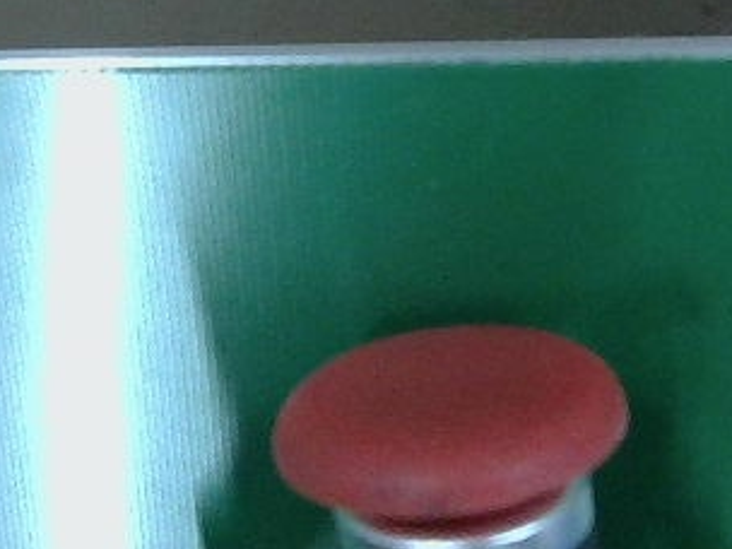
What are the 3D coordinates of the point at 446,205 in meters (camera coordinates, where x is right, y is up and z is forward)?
(0.010, 0.009, 0.140)

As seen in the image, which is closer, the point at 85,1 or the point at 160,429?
the point at 160,429

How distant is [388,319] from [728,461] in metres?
0.05

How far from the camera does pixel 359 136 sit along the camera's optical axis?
0.14 meters

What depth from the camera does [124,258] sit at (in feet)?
0.48

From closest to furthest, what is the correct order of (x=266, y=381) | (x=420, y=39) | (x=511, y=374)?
1. (x=511, y=374)
2. (x=266, y=381)
3. (x=420, y=39)

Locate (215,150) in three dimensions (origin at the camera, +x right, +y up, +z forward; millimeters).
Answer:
(-19, 16, 142)

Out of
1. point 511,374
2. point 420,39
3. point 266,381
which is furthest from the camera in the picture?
point 420,39

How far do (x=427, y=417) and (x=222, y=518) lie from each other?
0.146 ft

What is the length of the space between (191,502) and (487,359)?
0.05 metres

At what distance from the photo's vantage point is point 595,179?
137 mm

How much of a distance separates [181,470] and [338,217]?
4.2cm

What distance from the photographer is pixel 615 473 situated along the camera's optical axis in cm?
14.6

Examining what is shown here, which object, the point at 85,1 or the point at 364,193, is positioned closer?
the point at 364,193

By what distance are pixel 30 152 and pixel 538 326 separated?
0.07m

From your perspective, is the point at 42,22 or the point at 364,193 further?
the point at 42,22

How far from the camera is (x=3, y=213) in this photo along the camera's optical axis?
0.15 m

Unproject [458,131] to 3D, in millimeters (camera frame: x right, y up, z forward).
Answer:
(11, 18, 137)

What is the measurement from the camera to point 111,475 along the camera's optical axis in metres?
0.16

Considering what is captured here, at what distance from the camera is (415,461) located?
0.394 feet

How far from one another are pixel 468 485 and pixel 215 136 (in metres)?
0.06

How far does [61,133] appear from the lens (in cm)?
14.4

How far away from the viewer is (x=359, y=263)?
0.472 feet
